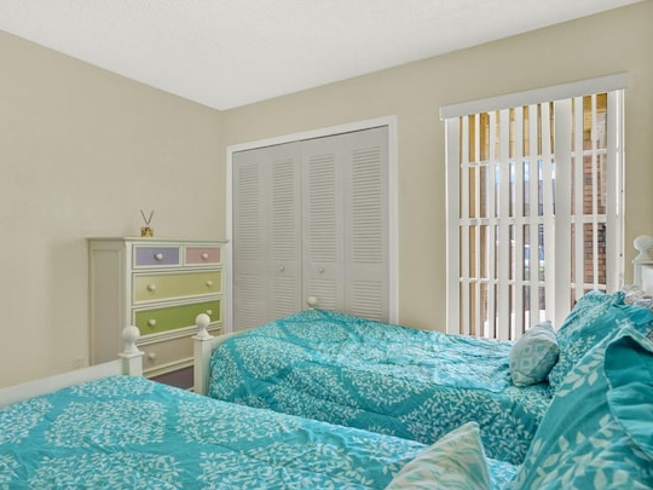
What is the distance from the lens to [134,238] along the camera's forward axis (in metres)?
2.68

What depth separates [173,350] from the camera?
2980 mm

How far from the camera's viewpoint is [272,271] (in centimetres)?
367

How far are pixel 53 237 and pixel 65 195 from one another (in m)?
0.30

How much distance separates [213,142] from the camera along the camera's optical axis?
12.8 feet

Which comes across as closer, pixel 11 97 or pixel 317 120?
pixel 11 97

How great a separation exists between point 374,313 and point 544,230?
1.28m

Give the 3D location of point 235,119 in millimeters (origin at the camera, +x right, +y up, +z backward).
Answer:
(-868, 1188, -3906)

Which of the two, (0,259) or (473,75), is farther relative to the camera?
(473,75)

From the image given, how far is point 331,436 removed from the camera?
1.20 meters

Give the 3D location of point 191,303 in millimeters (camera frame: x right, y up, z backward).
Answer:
(-1032, -443, -3129)

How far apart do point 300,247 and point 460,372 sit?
1.91 metres

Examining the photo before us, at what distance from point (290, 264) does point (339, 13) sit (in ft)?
6.36

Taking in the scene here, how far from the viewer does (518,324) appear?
8.82 feet

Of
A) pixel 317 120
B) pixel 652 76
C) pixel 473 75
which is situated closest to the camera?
pixel 652 76

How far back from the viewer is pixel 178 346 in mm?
3022

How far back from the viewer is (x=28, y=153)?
2.54 meters

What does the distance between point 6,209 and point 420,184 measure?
105 inches

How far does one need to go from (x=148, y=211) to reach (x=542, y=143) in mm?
2823

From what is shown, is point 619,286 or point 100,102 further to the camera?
point 100,102

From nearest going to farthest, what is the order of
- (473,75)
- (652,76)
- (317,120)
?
(652,76) < (473,75) < (317,120)

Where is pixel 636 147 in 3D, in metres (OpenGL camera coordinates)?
(1.68, 0.53, -2.37)

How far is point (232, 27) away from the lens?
246 cm
